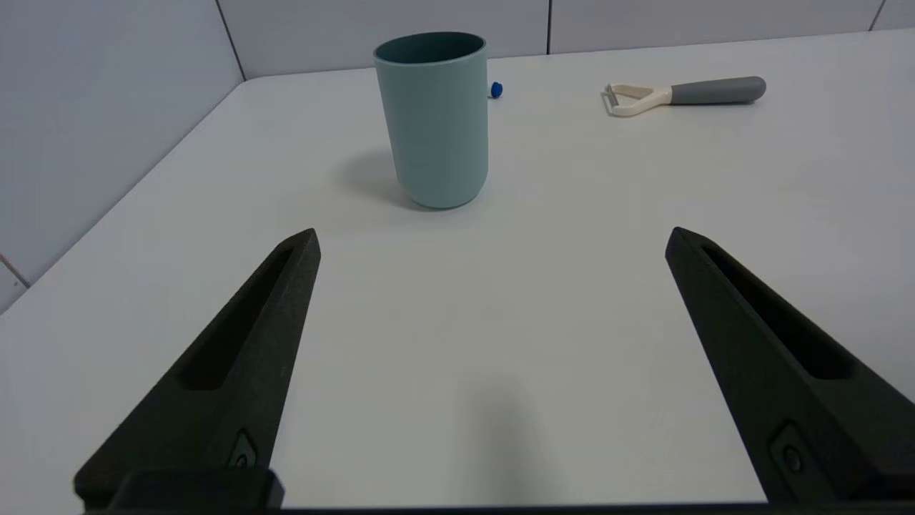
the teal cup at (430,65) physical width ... 67 mm
